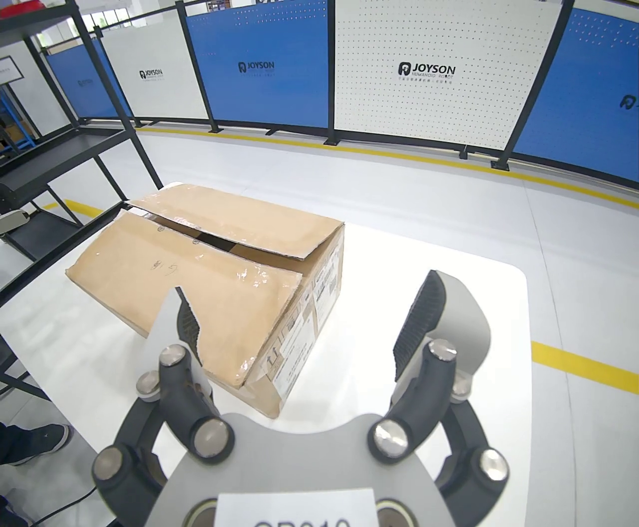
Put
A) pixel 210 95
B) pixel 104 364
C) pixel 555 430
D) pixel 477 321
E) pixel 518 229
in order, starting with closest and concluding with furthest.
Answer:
1. pixel 477 321
2. pixel 104 364
3. pixel 555 430
4. pixel 518 229
5. pixel 210 95

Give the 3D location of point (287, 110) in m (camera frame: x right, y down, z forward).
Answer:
(-0.282, -1.520, 2.458)

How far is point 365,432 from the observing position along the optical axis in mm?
60

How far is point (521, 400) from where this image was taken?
0.998 feet

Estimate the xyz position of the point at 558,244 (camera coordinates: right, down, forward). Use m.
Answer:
(1.424, -0.075, 1.322)

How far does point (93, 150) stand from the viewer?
2.135 feet

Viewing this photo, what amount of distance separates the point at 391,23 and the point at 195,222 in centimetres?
228.2

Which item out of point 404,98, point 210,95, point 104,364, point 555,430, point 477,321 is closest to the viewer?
point 477,321

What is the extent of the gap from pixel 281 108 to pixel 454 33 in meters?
1.61

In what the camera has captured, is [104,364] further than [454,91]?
No

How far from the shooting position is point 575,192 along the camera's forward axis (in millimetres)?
1643

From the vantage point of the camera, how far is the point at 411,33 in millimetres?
1669

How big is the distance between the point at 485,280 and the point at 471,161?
2059 mm

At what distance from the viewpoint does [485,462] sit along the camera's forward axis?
0.06 m

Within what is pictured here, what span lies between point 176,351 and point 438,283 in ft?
0.32

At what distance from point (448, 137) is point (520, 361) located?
7.329 ft

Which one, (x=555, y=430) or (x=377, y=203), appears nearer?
(x=555, y=430)

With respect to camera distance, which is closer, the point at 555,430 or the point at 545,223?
the point at 555,430

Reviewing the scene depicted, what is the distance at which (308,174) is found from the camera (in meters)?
2.01

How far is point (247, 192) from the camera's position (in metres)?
1.87

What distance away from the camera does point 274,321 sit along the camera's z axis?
9.02 inches

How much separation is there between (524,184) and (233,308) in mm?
2322

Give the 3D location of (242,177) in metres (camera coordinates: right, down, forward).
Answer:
(-0.609, -0.671, 2.024)
